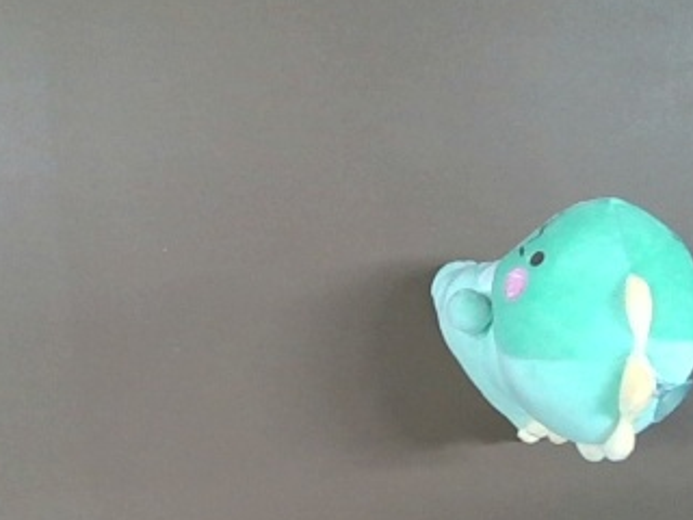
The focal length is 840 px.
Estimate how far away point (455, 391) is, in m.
0.588
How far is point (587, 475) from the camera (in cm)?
59.3
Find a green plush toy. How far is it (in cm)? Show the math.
Location: (581, 332)
Edge pixels: (537, 230), (634, 438)
Span in the image = √((634 - 537)² + (438 - 230)²) = 230 px
Real span ≈ 11.5 cm
Distance = focal length × real span / span in the image = 840 × 11.5 / 230 = 42.0 cm
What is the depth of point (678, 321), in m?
0.399
